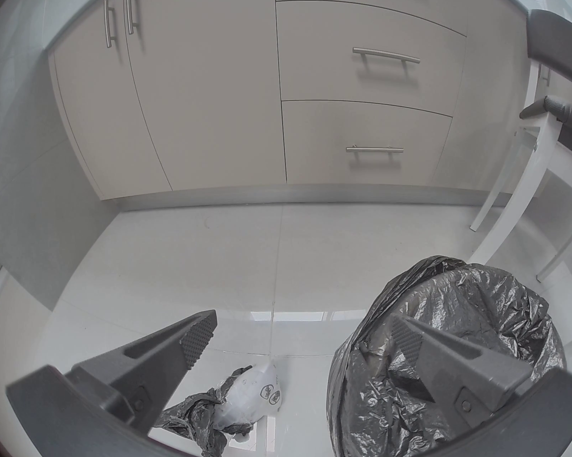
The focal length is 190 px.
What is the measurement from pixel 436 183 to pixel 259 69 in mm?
596

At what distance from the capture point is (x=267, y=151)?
1.482 feet

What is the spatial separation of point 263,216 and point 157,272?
1.176ft

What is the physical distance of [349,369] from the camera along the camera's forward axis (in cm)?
9.2

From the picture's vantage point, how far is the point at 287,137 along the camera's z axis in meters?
0.42

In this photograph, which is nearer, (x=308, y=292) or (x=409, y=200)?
(x=308, y=292)

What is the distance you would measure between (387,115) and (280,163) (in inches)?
11.76

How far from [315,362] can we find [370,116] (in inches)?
21.20

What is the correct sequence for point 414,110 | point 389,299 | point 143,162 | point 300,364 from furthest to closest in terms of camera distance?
point 143,162, point 414,110, point 300,364, point 389,299

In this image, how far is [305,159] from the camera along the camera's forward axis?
0.46 m

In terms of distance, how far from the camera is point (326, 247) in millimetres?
487

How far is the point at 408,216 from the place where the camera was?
546 millimetres

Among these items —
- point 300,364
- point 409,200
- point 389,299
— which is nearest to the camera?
point 389,299

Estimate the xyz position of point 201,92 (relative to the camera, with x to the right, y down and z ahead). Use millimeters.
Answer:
(-202, -314, 349)

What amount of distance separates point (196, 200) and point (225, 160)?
0.26m

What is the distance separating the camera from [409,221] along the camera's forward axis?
53.1 centimetres

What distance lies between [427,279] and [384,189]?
51.4 cm

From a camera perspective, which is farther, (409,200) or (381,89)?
(409,200)

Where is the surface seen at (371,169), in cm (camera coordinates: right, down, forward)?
(23.4, -16.5, 46.5)

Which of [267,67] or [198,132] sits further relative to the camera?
[198,132]

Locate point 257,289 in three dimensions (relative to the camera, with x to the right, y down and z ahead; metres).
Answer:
(-0.065, 0.139, 0.411)

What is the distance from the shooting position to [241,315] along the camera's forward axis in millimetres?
366

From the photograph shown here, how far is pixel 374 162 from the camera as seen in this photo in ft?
1.48
